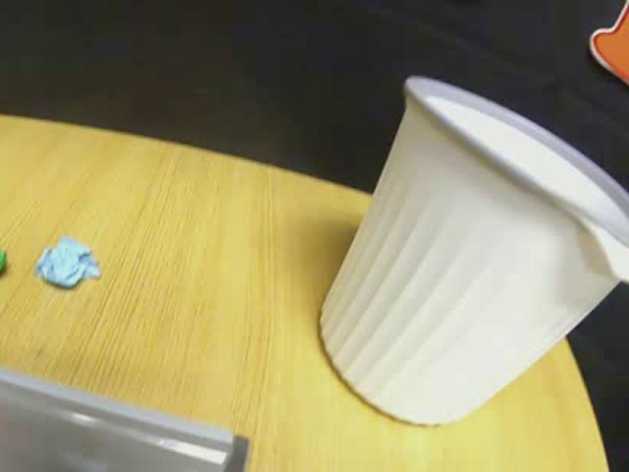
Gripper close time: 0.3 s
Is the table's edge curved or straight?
It's curved.
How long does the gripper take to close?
0.3 seconds.
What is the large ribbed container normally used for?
It is normally used for holding rubbish.
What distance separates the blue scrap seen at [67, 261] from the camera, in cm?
37.4
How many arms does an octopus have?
An octopus has eight arms.
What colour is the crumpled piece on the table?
Light blue.
